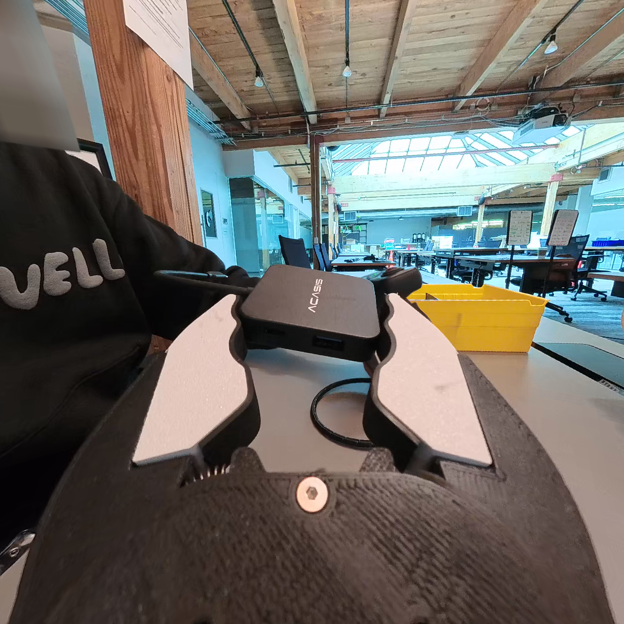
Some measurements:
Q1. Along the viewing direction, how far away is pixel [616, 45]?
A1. Approximately 338.4cm.

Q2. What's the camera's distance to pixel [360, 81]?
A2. I'd estimate 404.7cm.

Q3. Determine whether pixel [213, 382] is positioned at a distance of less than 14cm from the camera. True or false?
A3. true

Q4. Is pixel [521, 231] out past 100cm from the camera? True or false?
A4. true

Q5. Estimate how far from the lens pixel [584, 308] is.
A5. 367.4cm.

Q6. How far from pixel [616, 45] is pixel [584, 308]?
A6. 342.2cm

